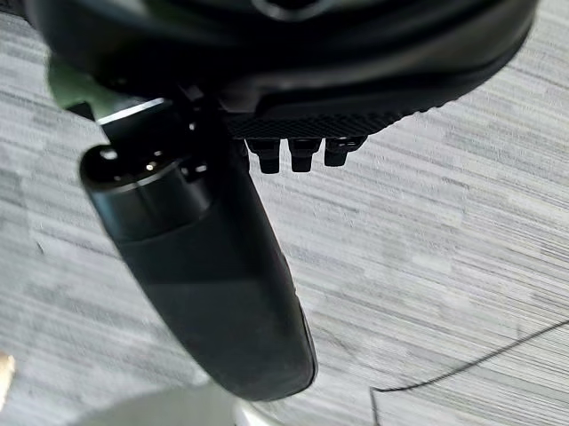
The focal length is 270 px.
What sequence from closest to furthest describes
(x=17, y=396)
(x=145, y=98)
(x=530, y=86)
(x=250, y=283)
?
(x=145, y=98), (x=250, y=283), (x=17, y=396), (x=530, y=86)

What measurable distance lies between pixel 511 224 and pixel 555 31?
1.836 ft

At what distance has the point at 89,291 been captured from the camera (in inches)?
22.81

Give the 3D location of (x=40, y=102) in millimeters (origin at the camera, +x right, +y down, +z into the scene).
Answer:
(-587, -288, 639)

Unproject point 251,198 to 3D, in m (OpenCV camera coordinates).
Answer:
(-0.008, -0.006, 0.064)

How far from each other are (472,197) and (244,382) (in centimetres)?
72.6

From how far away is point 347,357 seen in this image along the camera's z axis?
1.920ft

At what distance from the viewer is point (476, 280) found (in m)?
0.620

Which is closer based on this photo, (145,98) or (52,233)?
(145,98)

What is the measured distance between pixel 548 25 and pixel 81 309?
4.464 ft

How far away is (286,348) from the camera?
0.286 ft

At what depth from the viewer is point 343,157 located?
0.142m

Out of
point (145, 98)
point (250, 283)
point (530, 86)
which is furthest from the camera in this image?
point (530, 86)

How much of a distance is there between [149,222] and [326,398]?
653mm

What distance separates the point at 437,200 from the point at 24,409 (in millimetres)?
1002

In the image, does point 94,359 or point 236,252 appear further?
point 94,359

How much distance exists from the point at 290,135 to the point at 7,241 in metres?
0.803

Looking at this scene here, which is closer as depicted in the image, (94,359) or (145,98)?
(145,98)

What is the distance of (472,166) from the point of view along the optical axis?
0.649 metres

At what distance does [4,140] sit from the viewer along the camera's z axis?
0.623m

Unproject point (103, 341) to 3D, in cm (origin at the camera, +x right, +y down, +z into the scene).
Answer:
(-38.2, 25.2, 56.5)

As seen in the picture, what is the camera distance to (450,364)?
0.596 m

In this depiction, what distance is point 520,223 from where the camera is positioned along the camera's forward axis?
63.8 centimetres
